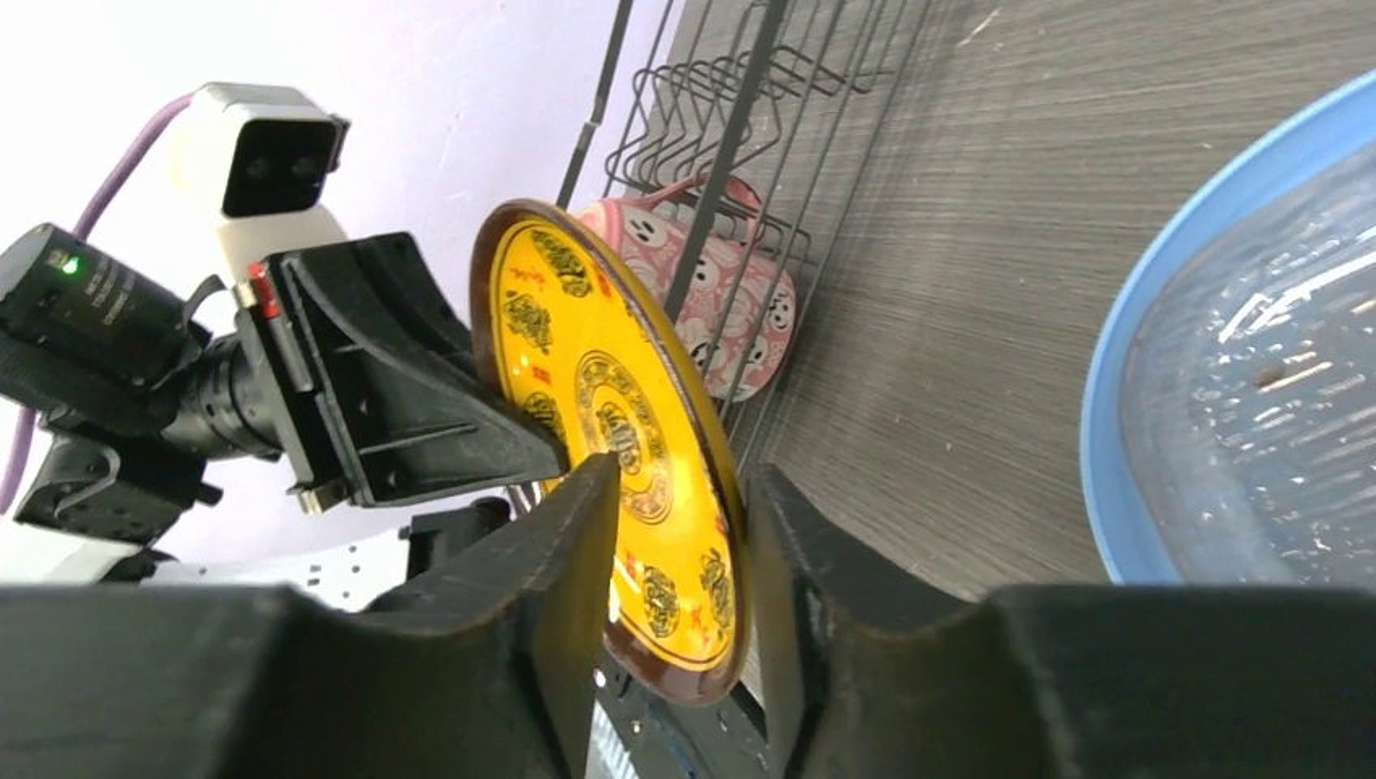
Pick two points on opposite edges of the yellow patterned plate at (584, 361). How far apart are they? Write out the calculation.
Physical span ≈ 14.0 cm
Opposite edges: (510, 203), (733, 683)
Apparent span = sqrt((733 - 510)^2 + (683 - 203)^2) = 529 px
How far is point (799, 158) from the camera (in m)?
0.469
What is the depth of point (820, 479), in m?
0.383
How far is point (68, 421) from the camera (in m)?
0.285
